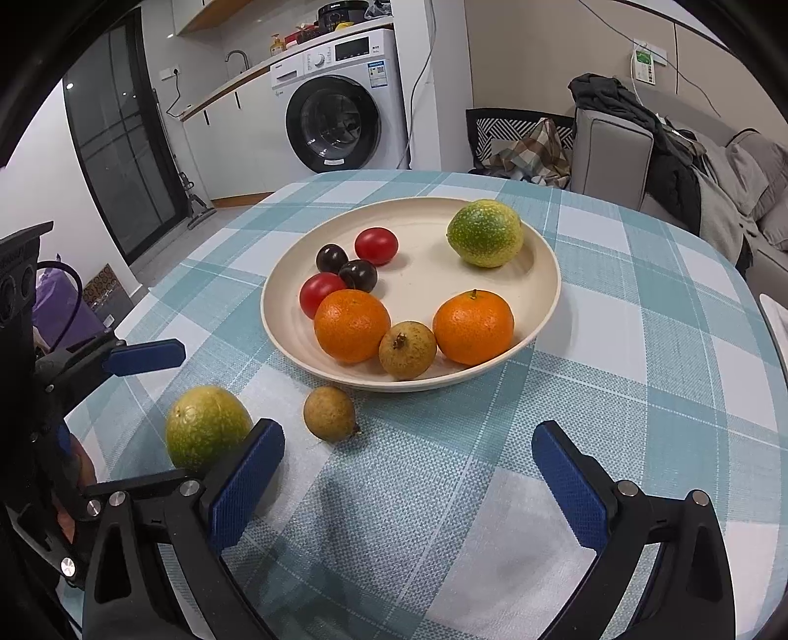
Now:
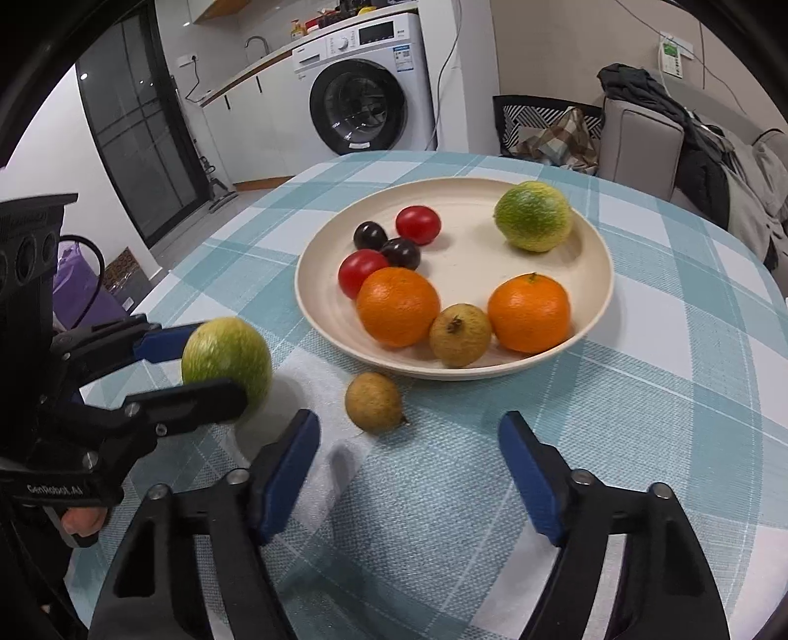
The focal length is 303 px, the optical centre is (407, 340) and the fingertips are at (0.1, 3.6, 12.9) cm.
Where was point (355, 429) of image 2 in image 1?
[314, 438]
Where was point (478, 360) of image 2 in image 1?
[425, 372]
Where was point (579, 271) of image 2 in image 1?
[530, 283]
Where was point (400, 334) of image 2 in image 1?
[351, 351]
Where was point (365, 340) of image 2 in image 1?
[323, 357]
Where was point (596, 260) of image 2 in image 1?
[546, 273]
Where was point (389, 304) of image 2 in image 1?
[341, 325]
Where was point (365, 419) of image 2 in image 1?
[320, 428]
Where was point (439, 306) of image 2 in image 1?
[388, 324]
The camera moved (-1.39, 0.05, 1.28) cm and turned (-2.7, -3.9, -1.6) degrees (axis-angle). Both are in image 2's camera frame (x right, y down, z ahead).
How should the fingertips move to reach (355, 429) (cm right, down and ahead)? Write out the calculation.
Match in image 1: (314, 438)
Lens distortion: too large to triangulate
Depth ~ 13.3 cm
Right of the camera ~ -2.4 cm
Down from the camera ~ 4.0 cm
Offset = (right, down, depth) - fingertips = (-2.4, 4.0, 13.3) - (0.1, 3.6, 12.9) = (-2.5, 0.4, 0.4) cm
Would the fingertips close on that exact spot? maybe
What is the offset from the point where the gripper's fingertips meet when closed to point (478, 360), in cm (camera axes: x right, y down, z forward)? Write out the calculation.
Match in image 1: (425, 372)
Lens distortion: small
With the camera's turn undone = (425, 372) rotated by (2.7, 3.9, 1.6) degrees = (445, 359)
Parallax in x = 445 - 478 = -33 px
Pixels from centre = 445 - 407 = 38 px
Depth = (focal length * move right - pixels from centre * move ahead) / parallax = (303 * (-1.39) - 38 * 1.28) / (-33) = (-421.17 - 48.64) / (-33) = -469.81 / (-33) = 14.2 cm
Right of the camera = (x - centre x) * depth / focal length = (478 - 407) * 14.2 / 303 = 3.3 cm
Down from the camera = (y - centre y) * depth / focal length = (360 - 340) * 14.2 / 303 = 0.9 cm
Offset = (right, down, depth) - fingertips = (3.3, 0.9, 14.2) - (0.1, 3.6, 12.9) = (3.2, -2.7, 1.3) cm
Would the fingertips close on that exact spot? no
